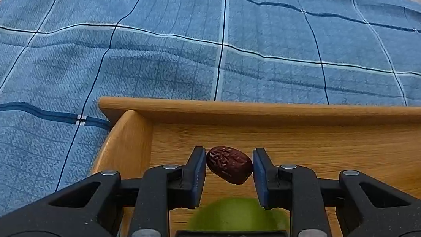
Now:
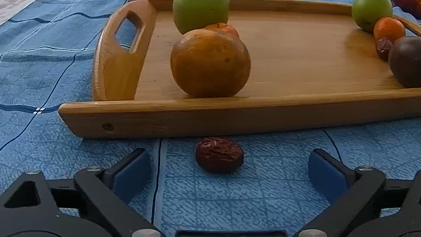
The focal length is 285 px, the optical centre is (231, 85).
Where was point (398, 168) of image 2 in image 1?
out of view
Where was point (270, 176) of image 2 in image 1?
out of view
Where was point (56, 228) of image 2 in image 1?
on the gripper
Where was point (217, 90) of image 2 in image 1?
out of view
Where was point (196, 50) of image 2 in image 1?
out of view
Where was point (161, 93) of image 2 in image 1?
out of view
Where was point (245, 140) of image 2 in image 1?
out of view
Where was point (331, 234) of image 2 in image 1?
on the gripper
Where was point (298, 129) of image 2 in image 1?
out of view
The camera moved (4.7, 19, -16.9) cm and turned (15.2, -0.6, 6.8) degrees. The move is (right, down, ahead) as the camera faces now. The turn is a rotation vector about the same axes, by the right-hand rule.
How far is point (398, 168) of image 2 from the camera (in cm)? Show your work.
Same point in image 1: out of view, so can't triangulate
Depth by eye ≈ 15.1 cm
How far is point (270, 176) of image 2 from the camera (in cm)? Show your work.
Same point in image 1: out of view, so can't triangulate
Depth by eye ≈ 14.7 cm
